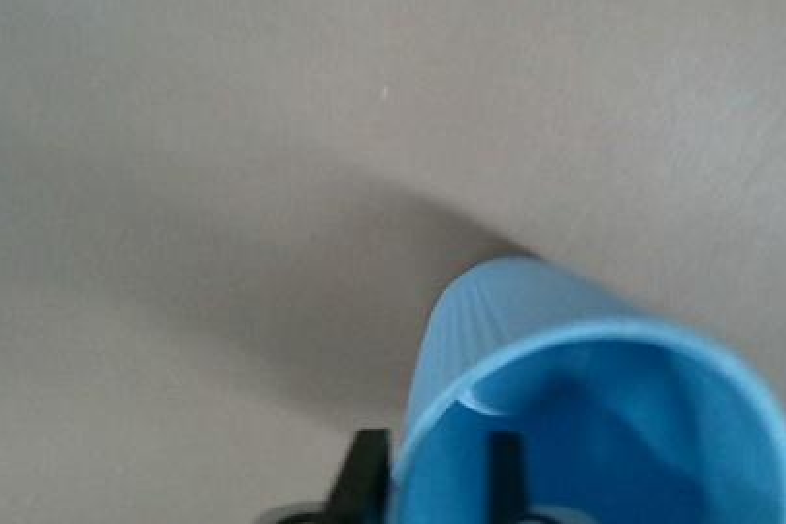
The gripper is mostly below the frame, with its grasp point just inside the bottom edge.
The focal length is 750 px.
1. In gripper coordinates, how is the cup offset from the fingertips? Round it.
5cm to the right, 0cm up, 3cm forward
